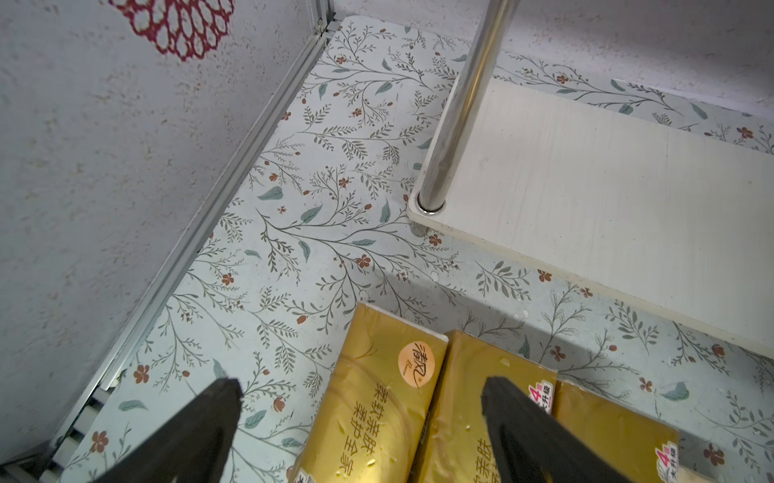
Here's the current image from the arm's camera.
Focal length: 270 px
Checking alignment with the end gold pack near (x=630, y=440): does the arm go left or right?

Confirmed: right.

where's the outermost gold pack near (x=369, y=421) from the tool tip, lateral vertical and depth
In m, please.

It needs 0.001 metres to the right, 0.115 metres down and 0.059 metres forward.

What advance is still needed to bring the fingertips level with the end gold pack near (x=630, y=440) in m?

Close to 0.050 metres.

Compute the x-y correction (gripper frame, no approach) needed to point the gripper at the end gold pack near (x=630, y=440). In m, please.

The in-plane displacement from the gripper axis to the end gold pack near (x=630, y=440) amounts to 0.187 metres to the right and 0.119 metres down.

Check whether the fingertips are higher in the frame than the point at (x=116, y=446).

Yes.

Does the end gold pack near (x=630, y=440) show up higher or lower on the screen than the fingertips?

The end gold pack near (x=630, y=440) is lower in the image.

